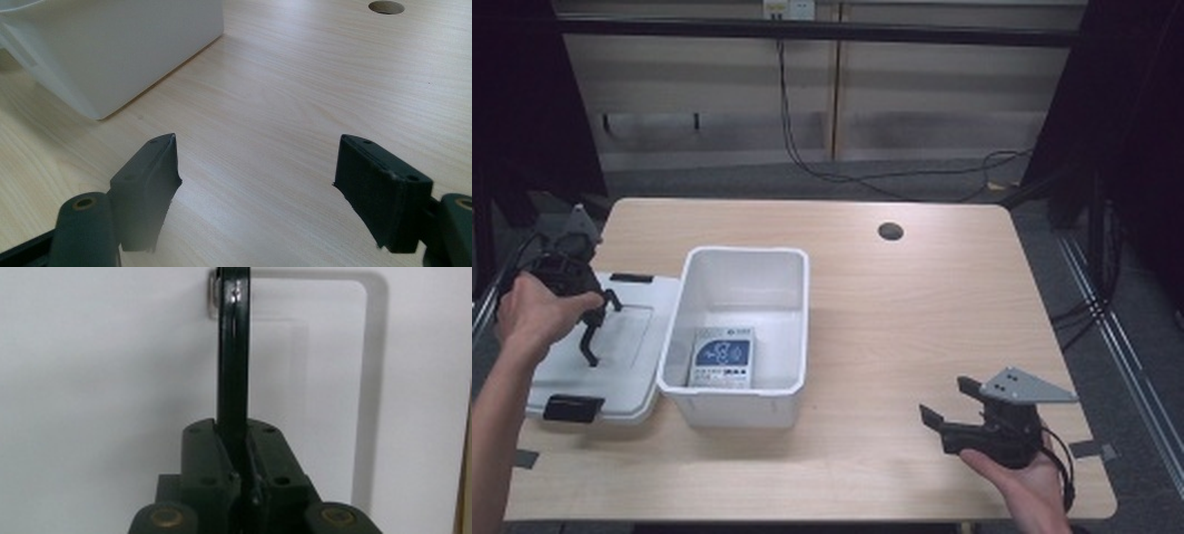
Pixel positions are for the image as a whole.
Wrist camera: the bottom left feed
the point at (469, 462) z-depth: 20 cm.
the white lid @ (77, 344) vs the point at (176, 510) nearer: The point at (176, 510).
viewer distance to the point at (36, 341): 16 cm.
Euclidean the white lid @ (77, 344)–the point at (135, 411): 4 cm.
